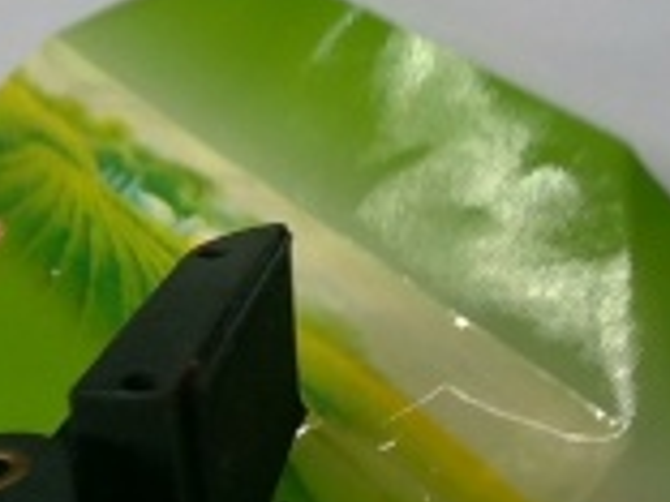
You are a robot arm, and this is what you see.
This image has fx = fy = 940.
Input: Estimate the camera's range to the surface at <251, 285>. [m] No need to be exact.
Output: ~0.09 m
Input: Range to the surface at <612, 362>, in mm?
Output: ~115 mm
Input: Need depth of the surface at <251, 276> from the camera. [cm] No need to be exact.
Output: ~9 cm
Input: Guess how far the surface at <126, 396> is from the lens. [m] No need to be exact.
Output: ~0.07 m
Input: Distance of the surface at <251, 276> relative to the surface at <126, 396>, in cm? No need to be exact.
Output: ~2 cm
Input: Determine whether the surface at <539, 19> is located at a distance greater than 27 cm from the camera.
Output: nope
